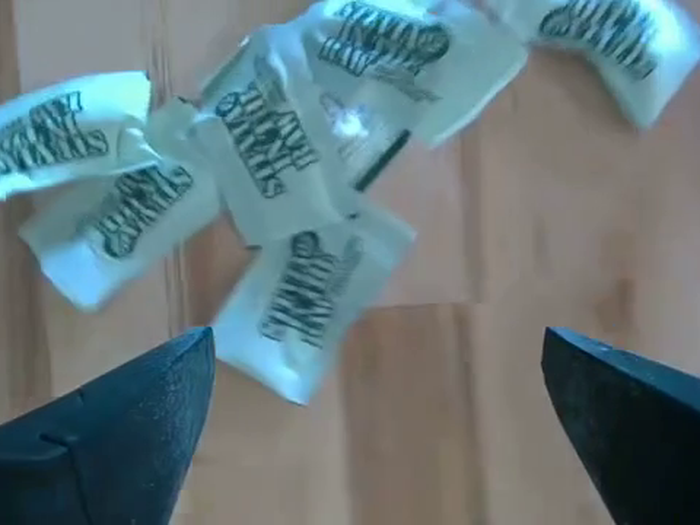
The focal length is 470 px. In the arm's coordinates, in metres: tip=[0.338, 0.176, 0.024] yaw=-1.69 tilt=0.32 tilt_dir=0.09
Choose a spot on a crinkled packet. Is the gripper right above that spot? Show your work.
Crinkled packet: pixel (318, 274)
Going straight down, the gripper lands at: (382, 323)
Gap right in the image: about -0.018 m
Gap up in the image: about 0.015 m
Image right, in the arm's axes = (cos(yaw), sin(yaw)) = (cos(-1.69), sin(-1.69)) = (-0.119, -0.993)
Image up, in the arm's axes = (-sin(yaw), cos(yaw)) = (0.993, -0.119)
Move = gap right * image right + gap up * image up = -0.018 * (-0.119, -0.993) + 0.015 * (0.993, -0.119) = (0.017, 0.016) m
New position = tip + move = (0.338, 0.176) + (0.017, 0.016) = (0.355, 0.192) m
Length of the move = sqrt(0.017^2 + 0.016^2) = 0.023 m
Lined up (within 0.02 m)? 0.023 >= 0.02, so no
